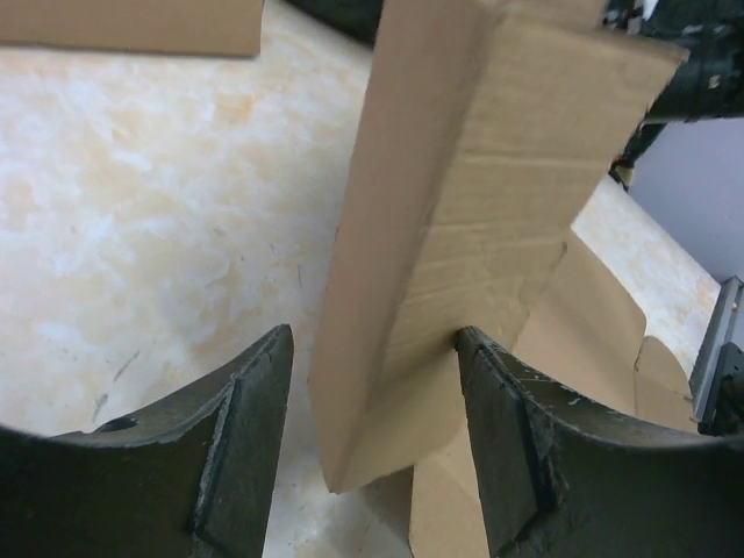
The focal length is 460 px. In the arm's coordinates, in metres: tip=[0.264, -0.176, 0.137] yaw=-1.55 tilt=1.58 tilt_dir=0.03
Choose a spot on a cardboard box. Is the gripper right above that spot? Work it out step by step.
Cardboard box: at (141, 26)
Going straight down, the gripper lands at: (380, 338)
Offset right in the image ~ -0.172 m
Offset up in the image ~ 0.298 m
Image right, in the arm's axes = (cos(yaw), sin(yaw)) = (cos(-1.55), sin(-1.55)) = (0.021, -1.000)
Image up, in the arm's axes = (-sin(yaw), cos(yaw)) = (1.000, 0.021)
Move = offset right * image right + offset up * image up = -0.172 * (0.021, -1.000) + 0.298 * (1.000, 0.021) = (0.294, 0.178) m
Goal = tip + move = (0.264, -0.176) + (0.294, 0.178) = (0.558, 0.002) m
Distance to move = sqrt(0.294**2 + 0.178**2) = 0.344 m
Lined up (within 0.02 m)? 0.344 >= 0.02, so no
